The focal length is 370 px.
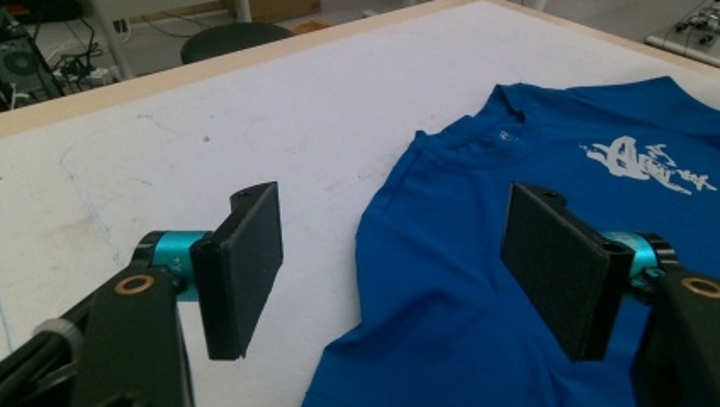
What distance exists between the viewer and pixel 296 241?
22.6cm

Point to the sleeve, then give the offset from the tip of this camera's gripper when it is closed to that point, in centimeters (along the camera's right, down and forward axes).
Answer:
(425, 280), offset (2.7, 4.1, 9.5)

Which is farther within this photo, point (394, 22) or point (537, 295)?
point (394, 22)

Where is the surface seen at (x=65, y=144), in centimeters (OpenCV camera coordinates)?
(-22.5, -4.5, 27.9)

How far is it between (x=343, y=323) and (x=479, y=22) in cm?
48.9

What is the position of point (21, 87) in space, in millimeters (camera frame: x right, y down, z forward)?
(-1119, -385, 1210)

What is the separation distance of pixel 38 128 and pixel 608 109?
0.495 metres

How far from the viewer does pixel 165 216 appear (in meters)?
0.235

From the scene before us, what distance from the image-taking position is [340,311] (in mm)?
195

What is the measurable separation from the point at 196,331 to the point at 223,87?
0.816 feet

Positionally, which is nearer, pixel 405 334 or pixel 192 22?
pixel 405 334

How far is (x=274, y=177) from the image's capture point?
10.50 inches

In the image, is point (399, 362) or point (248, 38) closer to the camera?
point (399, 362)

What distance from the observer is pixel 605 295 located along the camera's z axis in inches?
2.84

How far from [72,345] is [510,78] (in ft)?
1.416

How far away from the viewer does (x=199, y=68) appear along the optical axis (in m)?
0.377

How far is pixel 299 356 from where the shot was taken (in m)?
0.177

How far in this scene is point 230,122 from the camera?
0.311 m
